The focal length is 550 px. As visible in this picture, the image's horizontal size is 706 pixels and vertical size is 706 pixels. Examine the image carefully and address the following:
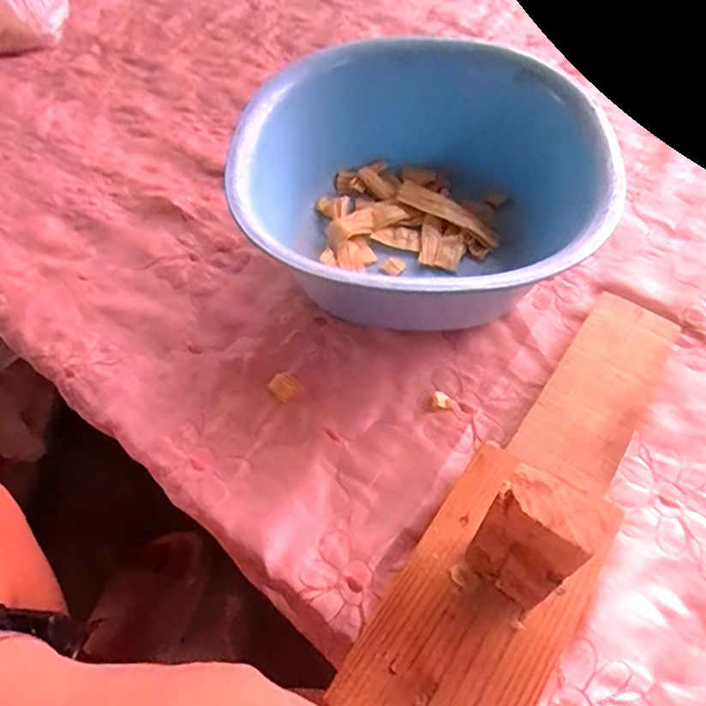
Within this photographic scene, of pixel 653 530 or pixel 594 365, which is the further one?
pixel 594 365

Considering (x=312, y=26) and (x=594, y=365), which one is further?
(x=312, y=26)

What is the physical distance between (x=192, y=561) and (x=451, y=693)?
487 mm

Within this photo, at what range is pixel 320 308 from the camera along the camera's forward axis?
0.44 meters

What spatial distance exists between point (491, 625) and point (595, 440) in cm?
13.9

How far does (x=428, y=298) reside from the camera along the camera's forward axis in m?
0.42

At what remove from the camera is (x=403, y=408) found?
0.39 metres

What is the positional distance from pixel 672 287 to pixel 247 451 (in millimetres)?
348

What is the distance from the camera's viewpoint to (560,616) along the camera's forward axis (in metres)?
0.28

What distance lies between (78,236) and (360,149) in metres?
0.27

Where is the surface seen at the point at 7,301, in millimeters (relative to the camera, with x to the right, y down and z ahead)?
(-291, -44, 462)

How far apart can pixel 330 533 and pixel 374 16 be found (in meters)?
0.66

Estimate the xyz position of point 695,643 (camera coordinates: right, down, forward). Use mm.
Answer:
(184, 156, 294)

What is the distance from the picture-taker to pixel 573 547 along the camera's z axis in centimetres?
21.2

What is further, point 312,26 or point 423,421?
point 312,26

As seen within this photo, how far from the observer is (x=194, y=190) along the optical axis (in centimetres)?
53.2

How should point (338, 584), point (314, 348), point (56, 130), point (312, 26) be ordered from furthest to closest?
point (312, 26) > point (56, 130) > point (314, 348) > point (338, 584)

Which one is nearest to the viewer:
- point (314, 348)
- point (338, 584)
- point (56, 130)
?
point (338, 584)

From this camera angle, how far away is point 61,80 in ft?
2.17

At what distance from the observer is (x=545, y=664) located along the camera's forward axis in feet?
0.89

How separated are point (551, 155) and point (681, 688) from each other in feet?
1.19

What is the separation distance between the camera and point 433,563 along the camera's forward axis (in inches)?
11.82

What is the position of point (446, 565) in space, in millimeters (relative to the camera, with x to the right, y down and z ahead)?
(51, 116, 299)
